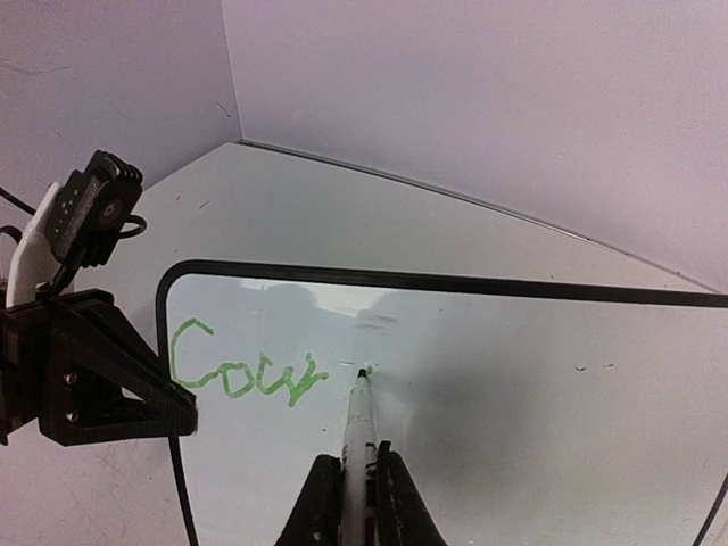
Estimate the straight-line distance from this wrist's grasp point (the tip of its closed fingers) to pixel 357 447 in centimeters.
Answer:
0.7

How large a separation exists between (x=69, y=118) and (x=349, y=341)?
592mm

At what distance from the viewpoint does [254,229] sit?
50.2cm

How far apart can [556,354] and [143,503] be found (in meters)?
0.303

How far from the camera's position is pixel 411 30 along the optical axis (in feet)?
1.537

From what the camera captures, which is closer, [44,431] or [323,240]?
[44,431]

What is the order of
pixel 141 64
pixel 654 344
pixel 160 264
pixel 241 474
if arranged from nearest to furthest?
pixel 654 344 < pixel 241 474 < pixel 160 264 < pixel 141 64

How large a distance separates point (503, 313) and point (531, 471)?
2.85 inches

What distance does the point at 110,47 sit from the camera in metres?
0.461

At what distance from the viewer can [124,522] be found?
225 mm

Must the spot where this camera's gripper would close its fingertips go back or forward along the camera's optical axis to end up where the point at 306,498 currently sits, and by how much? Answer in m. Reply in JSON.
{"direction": "back", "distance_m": 0.023}

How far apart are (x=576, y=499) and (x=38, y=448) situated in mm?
424

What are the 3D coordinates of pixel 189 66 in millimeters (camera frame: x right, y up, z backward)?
(-304, 381, -607)

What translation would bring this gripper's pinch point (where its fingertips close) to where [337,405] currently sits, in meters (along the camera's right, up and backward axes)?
(-0.009, 0.001, -0.051)

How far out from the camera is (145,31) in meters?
0.500

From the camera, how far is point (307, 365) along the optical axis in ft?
0.476

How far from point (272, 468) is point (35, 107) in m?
0.586

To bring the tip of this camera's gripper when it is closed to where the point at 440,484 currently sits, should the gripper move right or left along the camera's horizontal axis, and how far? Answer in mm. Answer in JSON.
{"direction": "right", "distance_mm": 33}

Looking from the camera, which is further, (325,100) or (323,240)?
(325,100)

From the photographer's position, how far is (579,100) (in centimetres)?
40.2

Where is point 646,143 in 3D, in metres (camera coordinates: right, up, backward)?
(0.363, 0.162, -0.377)

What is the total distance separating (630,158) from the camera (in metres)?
0.401

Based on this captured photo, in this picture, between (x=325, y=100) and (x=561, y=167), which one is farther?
(x=325, y=100)

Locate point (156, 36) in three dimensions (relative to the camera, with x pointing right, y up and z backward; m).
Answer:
(-0.338, 0.403, -0.523)

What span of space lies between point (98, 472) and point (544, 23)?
0.658 m

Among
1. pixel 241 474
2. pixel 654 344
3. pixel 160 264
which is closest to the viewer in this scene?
pixel 654 344

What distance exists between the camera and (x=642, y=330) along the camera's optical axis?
0.125 m
